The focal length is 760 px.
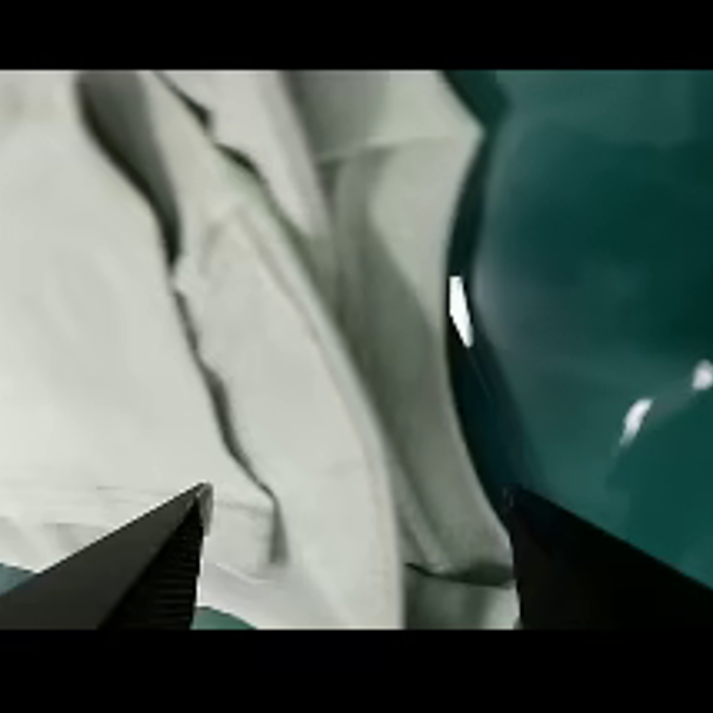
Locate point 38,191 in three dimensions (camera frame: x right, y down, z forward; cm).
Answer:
(-9.5, -4.9, 22.6)

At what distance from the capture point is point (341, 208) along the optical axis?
18.9 cm

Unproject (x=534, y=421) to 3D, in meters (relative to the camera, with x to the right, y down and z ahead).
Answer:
(0.046, 0.017, 0.198)

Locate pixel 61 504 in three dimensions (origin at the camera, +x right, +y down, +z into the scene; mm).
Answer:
(-120, 60, 302)

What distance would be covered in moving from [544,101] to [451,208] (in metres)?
0.030

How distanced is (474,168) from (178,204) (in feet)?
0.269

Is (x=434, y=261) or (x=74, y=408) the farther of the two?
(x=74, y=408)

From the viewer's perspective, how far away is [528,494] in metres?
0.171

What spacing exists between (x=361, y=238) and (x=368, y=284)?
0.041ft

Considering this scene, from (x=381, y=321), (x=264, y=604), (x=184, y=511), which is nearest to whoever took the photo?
(x=184, y=511)

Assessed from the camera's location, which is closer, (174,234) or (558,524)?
(558,524)

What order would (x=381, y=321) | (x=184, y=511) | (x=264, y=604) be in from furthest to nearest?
(x=264, y=604), (x=381, y=321), (x=184, y=511)

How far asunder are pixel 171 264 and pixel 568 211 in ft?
0.362

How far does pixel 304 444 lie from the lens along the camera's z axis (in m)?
0.231

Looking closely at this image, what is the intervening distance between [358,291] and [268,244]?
0.088ft

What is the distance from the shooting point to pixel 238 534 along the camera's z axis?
0.265 metres

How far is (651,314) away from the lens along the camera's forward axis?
17.3cm

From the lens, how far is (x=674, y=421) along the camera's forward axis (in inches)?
7.19

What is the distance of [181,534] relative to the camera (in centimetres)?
14.3

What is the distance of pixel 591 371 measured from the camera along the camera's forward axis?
185 mm

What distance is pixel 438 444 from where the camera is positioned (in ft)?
0.695
